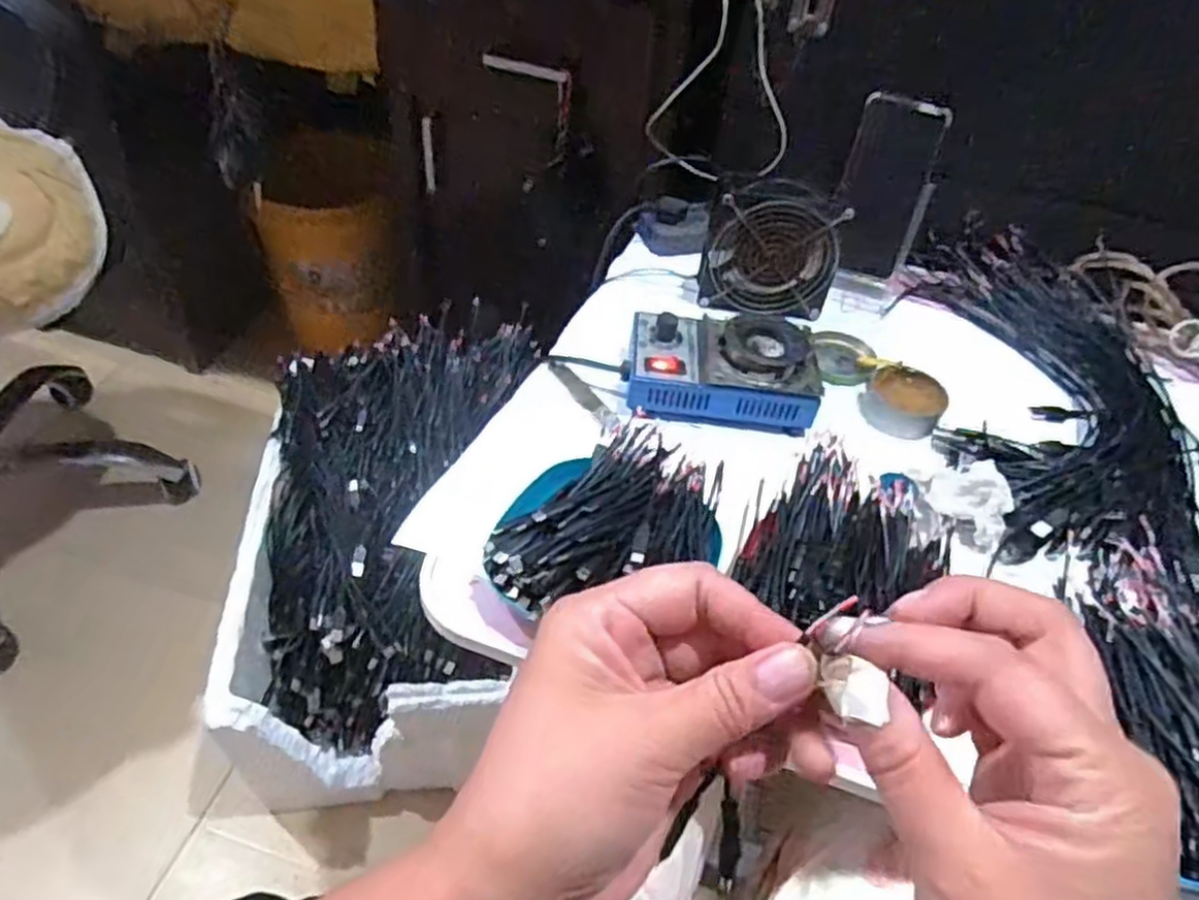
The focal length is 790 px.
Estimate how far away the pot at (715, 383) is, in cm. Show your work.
Edges: (626, 359), (822, 384)
Real span ≈ 16.1 cm
Span in pixels = √((822 - 626)² + (384 - 359)²) = 198 px
Depth = focal length × real span / span in pixels = 790 × 16.1 / 198 = 64.2 cm
